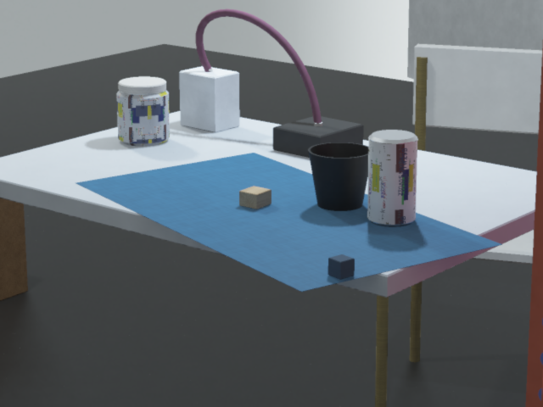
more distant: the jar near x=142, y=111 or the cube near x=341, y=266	The jar.
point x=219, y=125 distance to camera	2.6 metres.
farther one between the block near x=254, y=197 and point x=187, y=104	Point x=187, y=104.
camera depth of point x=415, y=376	4.0 metres.
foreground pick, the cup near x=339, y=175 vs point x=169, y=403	The cup near x=339, y=175.
